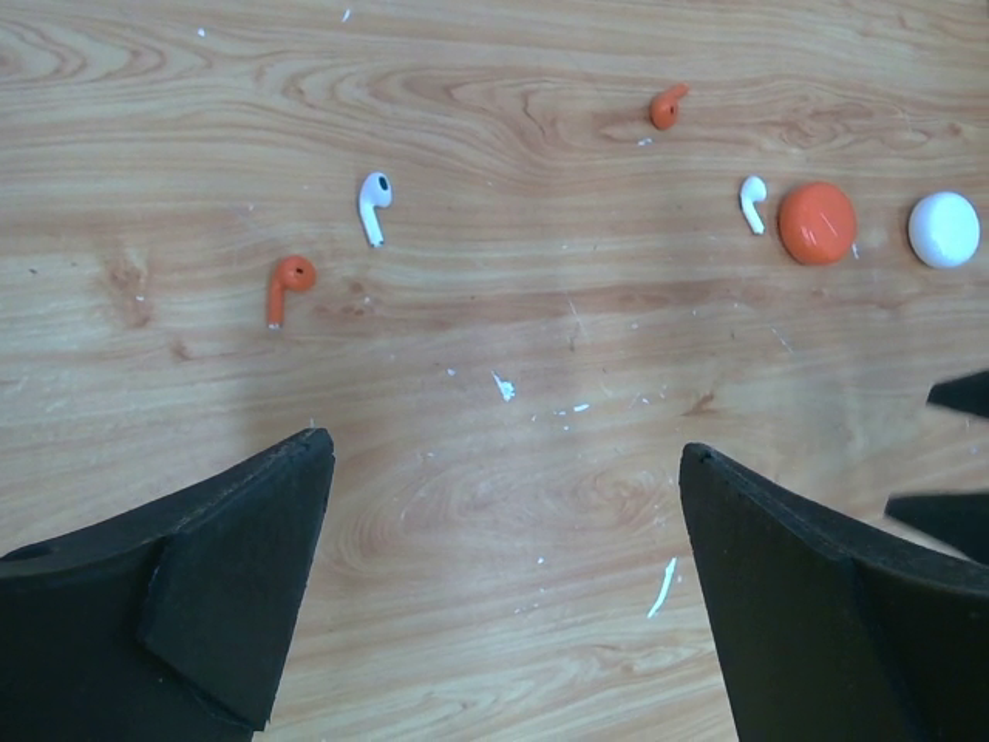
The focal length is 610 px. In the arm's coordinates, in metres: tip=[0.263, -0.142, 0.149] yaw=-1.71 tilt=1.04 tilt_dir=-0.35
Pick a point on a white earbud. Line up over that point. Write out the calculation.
White earbud: at (376, 192)
Where the gripper would land: (405, 450)
Error right in the picture ≈ -0.021 m
Error up in the picture ≈ 0.115 m
Picture right, in the arm's axes = (cos(yaw), sin(yaw)) = (cos(-1.71), sin(-1.71)) = (-0.139, -0.990)
Picture up, in the arm's axes = (-sin(yaw), cos(yaw)) = (0.990, -0.139)
Move = error right × picture right + error up × picture up = -0.021 × (-0.139, -0.990) + 0.115 × (0.990, -0.139) = (0.117, 0.005) m
Goal = tip + move = (0.263, -0.142) + (0.117, 0.005) = (0.380, -0.137) m
Distance to move = √(0.117² + 0.005²) = 0.117 m
Lined up before the move (within 0.02 m)? 0.117 ≥ 0.02, so no
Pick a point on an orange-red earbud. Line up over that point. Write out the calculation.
Orange-red earbud: at (294, 274)
Where the gripper would land: (405, 450)
Error right in the picture ≈ -0.054 m
Error up in the picture ≈ 0.073 m
Picture right, in the arm's axes = (cos(yaw), sin(yaw)) = (cos(-1.71), sin(-1.71)) = (-0.139, -0.990)
Picture up, in the arm's axes = (-sin(yaw), cos(yaw)) = (0.990, -0.139)
Move = error right × picture right + error up × picture up = -0.054 × (-0.139, -0.990) + 0.073 × (0.990, -0.139) = (0.080, 0.043) m
Goal = tip + move = (0.263, -0.142) + (0.080, 0.043) = (0.343, -0.099) m
Distance to move = √(0.080² + 0.043²) = 0.091 m
Lined up before the move (within 0.02 m)? 0.091 ≥ 0.02, so no
